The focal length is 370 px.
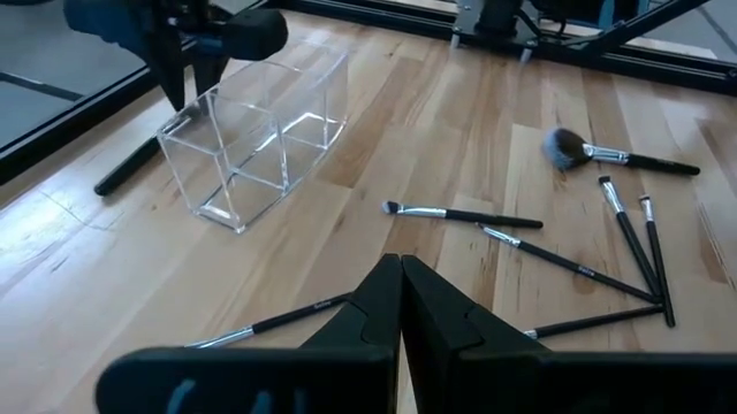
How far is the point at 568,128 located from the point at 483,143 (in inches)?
4.53

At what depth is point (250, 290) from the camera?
25.8 centimetres

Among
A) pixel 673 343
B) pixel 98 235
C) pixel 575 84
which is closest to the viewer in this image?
pixel 673 343

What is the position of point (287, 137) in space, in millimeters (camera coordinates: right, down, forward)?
(-86, -75, 381)

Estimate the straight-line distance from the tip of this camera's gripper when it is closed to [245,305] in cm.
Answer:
17.5

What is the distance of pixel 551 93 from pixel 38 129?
0.564 m

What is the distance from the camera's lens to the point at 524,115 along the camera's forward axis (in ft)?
1.453

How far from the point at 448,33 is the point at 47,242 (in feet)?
1.821

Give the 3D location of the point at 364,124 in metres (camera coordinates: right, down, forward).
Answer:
(-0.007, -0.093, 0.405)

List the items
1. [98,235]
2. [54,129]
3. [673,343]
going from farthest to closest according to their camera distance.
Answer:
[54,129]
[98,235]
[673,343]

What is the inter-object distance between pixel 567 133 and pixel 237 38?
0.340m

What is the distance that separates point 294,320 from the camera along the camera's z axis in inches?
9.62

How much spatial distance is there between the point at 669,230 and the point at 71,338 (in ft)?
1.509

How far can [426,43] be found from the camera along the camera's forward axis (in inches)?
22.43

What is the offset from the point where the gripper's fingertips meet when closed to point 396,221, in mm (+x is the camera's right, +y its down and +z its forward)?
(11, -10, 202)

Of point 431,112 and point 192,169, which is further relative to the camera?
point 431,112

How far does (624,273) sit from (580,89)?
0.312 m

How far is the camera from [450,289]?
3.21 inches

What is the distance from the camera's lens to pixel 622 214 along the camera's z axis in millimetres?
328

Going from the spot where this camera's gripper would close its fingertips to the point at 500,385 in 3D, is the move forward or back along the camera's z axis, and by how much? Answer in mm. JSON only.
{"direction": "back", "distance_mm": 64}

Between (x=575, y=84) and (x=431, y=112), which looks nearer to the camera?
(x=431, y=112)

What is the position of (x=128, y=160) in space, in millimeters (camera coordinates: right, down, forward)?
(-219, -45, 333)

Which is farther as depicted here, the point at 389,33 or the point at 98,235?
the point at 389,33

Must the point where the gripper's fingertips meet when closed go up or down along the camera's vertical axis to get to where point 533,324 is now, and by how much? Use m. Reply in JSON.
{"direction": "down", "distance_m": 0.059}

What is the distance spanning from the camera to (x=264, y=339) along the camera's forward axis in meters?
0.234

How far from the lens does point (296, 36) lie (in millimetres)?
554

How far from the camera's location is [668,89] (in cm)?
51.6
